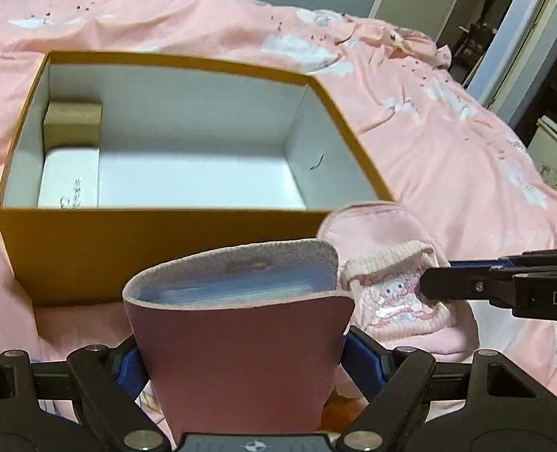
Q1. Tell me the distance between the camera and the white box at (69, 177). Use cm.
A1. 30.4

Q2. Tell me the distance between the camera and the maroon pouch at (239, 358). Use cm.
A2. 10.5

Q3. If I drew a straight line from the maroon pouch at (239, 358) to the spot at pixel (176, 196), how long would it be, in cm?
A3. 29.1

Q4. How far does the pink zip pouch at (393, 289) lie from the point of view of this shot, in cm?
A4. 20.6

Q5. Judging from the image, how far is the white box at (69, 177) from the open orange box at (133, 249), in cm?
A5. 13.7

Q6. Is the small brown box at (71, 123) more in the foreground than the open orange box at (133, 249)? Reply YES or NO.
A6. NO

